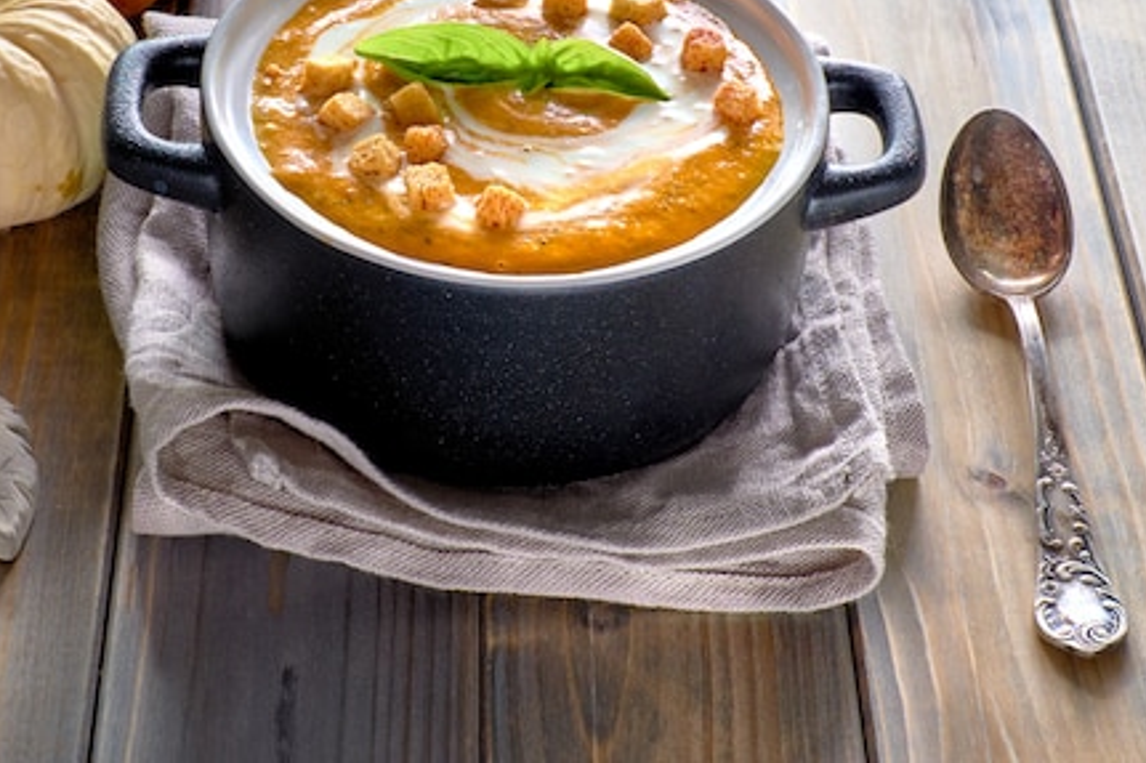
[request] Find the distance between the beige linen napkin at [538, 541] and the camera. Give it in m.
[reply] Somewhere near 0.823m.
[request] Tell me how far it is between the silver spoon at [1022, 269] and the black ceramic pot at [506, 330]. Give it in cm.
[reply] Approximately 19.0cm.
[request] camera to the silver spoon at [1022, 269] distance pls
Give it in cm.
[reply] 91.6cm from the camera.
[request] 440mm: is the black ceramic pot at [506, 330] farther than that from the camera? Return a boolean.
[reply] True
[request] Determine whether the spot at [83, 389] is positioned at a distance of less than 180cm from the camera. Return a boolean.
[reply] True
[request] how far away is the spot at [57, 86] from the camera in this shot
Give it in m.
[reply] It's roughly 0.908m from the lens.
